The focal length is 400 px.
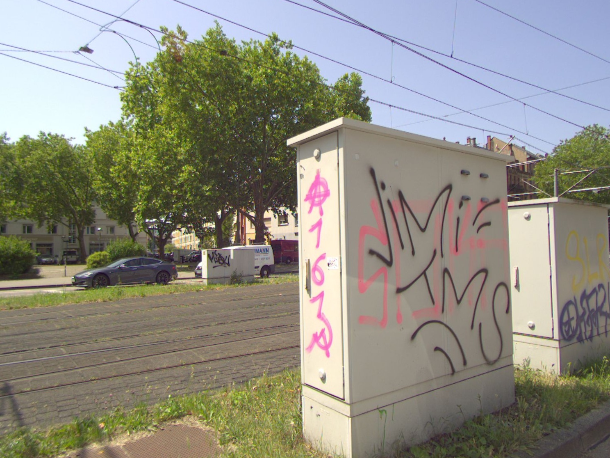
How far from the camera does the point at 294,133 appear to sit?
9.11ft

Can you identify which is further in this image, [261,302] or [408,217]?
[261,302]

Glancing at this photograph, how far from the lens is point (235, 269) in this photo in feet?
53.8

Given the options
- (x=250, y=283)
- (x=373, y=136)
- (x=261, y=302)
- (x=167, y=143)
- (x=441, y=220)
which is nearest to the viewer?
(x=373, y=136)

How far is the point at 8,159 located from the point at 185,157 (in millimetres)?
29253

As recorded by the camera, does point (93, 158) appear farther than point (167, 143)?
Yes

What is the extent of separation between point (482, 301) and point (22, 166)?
188ft

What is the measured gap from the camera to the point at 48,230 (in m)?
69.1

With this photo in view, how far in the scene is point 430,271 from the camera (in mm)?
3060

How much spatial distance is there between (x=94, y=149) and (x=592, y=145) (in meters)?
73.1

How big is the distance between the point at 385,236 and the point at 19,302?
10907 mm

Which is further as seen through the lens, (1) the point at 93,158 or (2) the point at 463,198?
(1) the point at 93,158

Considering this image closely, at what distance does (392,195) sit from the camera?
111 inches

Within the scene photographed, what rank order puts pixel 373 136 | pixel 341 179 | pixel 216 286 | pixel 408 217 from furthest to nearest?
1. pixel 216 286
2. pixel 408 217
3. pixel 373 136
4. pixel 341 179

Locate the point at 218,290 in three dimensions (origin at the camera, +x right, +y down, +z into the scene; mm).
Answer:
(-2730, 1879, 12590)

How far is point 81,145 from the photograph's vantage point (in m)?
50.3

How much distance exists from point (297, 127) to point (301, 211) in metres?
0.55

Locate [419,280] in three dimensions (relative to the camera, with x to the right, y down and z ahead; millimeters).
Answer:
(822, 357, 2975)

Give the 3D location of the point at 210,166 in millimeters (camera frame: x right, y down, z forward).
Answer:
(-8526, -5470, 36090)

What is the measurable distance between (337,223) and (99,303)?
9437mm

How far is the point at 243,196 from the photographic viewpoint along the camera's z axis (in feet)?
130

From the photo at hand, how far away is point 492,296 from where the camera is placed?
3566 mm

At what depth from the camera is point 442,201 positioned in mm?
3205
